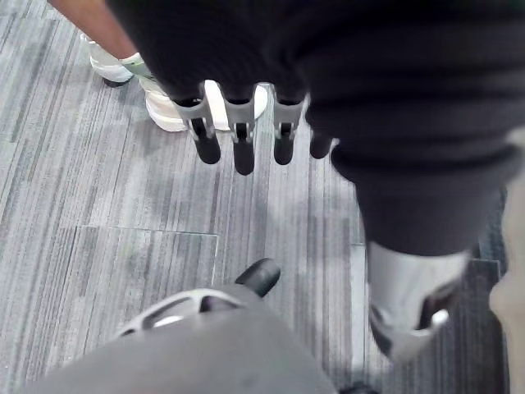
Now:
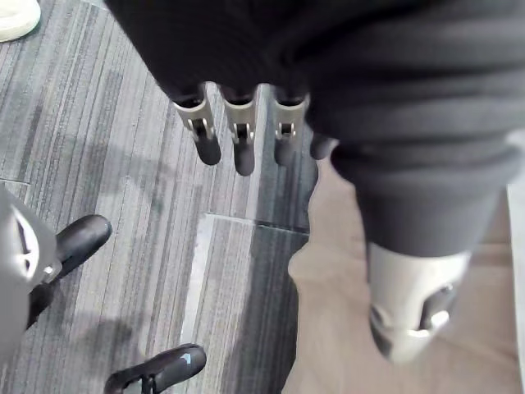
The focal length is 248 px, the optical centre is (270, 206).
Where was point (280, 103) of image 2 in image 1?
on the gripper
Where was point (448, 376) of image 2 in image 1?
out of view
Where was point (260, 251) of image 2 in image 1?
hidden
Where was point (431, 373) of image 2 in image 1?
out of view
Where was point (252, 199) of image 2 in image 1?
hidden
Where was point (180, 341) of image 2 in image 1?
[353, 379]
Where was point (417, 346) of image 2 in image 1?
on the gripper
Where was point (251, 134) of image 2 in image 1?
on the gripper
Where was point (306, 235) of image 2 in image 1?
hidden
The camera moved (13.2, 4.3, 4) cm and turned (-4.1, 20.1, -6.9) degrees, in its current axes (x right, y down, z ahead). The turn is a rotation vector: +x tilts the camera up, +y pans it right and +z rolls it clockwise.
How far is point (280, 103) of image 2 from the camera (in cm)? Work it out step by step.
In image 1: it moves with the camera, so can't triangulate
Estimated depth ≈ 11.9 cm
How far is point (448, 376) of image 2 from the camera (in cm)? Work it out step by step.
In image 1: out of view, so can't triangulate
Estimated depth ≈ 24.4 cm
